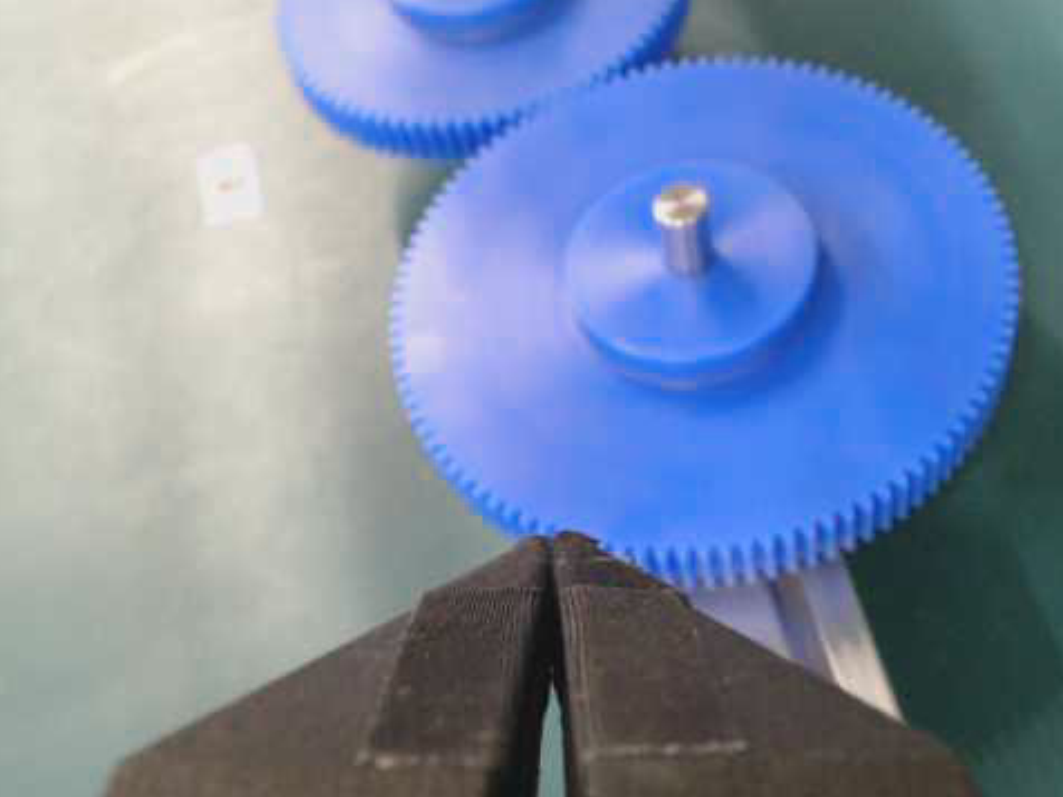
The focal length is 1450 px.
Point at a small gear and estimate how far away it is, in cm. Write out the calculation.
Location: (479, 59)
Edge pixels: (291, 69), (624, 69)
Size in the image = 624 − 291 = 333 px
Actual size ≈ 9.6 cm
Distance = focal length × actual size / size in the image = 1450 × 9.6 / 333 = 41.8 cm
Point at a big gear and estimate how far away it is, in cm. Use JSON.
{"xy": [709, 315], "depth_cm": 32.7}
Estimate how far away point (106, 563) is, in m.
0.398
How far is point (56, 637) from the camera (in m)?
0.389
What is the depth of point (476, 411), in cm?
33.7
